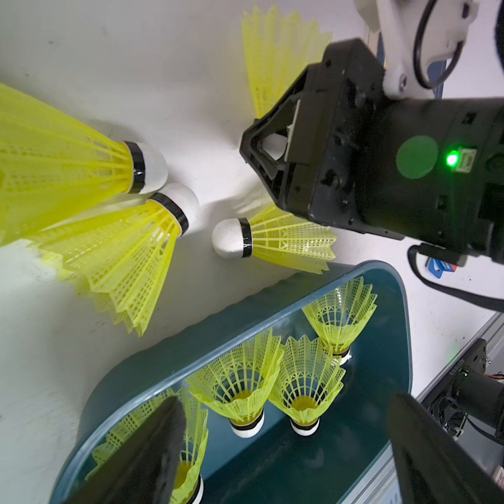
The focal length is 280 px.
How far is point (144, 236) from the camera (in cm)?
14.0
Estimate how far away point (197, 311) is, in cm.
19.9
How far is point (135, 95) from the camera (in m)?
0.160
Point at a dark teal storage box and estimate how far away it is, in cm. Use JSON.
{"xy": [280, 466], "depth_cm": 23.8}
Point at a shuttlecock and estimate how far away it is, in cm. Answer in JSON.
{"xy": [274, 237], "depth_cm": 19.1}
